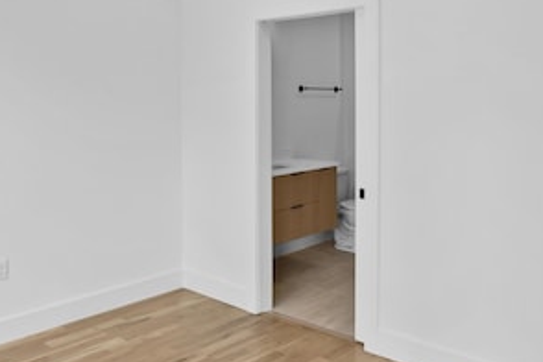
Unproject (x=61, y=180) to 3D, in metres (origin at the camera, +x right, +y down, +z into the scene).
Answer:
(-1.41, -0.02, 3.71)

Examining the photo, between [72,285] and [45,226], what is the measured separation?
0.47m

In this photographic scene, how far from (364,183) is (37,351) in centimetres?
218

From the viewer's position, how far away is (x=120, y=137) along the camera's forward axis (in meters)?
4.00

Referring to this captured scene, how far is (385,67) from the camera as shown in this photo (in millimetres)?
3138

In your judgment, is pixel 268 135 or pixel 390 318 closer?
pixel 390 318

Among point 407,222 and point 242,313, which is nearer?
point 407,222

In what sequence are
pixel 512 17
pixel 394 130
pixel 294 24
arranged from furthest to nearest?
1. pixel 294 24
2. pixel 394 130
3. pixel 512 17

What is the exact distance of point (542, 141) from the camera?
2667mm

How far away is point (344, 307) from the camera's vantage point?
13.4ft

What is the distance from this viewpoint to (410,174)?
10.3ft

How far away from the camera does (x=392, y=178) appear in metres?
3.21

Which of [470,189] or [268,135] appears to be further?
[268,135]

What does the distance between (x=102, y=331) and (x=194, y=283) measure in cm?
91

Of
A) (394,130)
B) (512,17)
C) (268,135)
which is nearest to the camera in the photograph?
(512,17)

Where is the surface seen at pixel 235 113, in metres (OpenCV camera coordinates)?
(-0.27, -0.50, 4.00)

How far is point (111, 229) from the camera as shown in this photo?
13.2 ft

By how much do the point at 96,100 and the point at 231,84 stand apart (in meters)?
0.96

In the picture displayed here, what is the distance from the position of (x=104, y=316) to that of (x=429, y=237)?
227 cm

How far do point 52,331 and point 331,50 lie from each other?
381 cm

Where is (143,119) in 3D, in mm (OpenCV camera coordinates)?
(-969, -477, 4120)

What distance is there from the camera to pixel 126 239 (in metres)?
4.14

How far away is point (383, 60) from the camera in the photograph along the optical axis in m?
3.14
